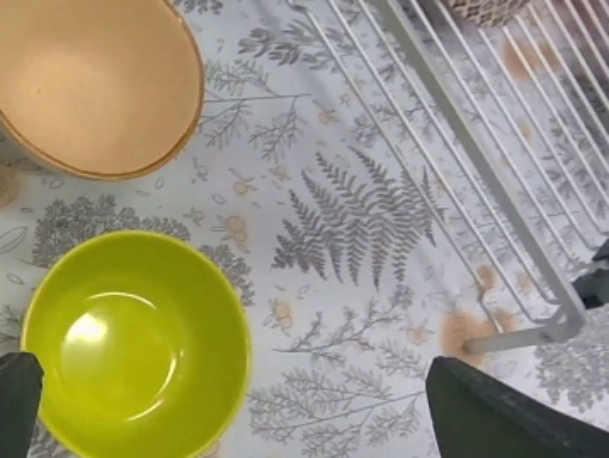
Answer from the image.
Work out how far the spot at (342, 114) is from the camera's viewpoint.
Depth: 47.5 cm.
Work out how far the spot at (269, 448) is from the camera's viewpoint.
Depth: 38.0 cm.
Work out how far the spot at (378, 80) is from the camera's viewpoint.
Depth: 49.2 cm.
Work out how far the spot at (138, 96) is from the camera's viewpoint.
Depth: 36.2 cm.
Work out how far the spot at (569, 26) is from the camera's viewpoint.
Depth: 65.8 cm.
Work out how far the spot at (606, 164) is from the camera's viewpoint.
Depth: 63.9 cm.
